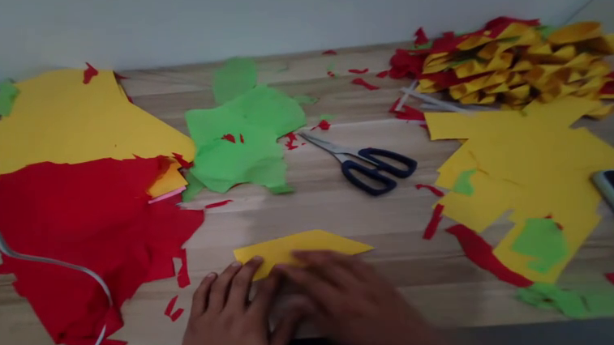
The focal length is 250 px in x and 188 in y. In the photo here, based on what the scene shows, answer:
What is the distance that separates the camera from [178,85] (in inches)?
17.83

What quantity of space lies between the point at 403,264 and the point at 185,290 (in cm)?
24.6

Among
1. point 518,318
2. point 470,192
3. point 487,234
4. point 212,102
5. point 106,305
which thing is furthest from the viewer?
point 212,102

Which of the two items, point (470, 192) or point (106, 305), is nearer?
point (106, 305)

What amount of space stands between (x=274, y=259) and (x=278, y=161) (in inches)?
6.85

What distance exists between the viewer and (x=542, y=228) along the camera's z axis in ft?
1.135

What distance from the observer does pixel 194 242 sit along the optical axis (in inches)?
10.64

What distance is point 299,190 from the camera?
0.340m

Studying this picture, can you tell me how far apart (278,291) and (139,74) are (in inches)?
21.25

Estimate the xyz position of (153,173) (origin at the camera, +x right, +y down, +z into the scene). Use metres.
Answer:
(-0.209, -0.002, 0.321)

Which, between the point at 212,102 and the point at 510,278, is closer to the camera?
the point at 510,278

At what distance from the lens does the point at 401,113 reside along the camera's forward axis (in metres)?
0.456

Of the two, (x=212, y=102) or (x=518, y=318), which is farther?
(x=212, y=102)

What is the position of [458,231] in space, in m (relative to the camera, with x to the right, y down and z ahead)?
(0.172, 0.094, 0.331)

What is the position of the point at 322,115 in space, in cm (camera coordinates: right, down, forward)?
(1.8, -11.1, 43.7)

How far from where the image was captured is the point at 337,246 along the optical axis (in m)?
0.293

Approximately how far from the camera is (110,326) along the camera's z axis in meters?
0.194

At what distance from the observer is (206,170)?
327mm

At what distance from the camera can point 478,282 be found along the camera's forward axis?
0.938ft

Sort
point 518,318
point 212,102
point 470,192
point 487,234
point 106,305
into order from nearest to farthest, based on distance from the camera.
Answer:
point 106,305
point 518,318
point 487,234
point 470,192
point 212,102

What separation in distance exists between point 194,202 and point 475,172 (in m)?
0.367

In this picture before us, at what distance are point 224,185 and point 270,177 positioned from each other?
6.4 centimetres

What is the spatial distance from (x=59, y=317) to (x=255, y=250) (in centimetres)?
22.3
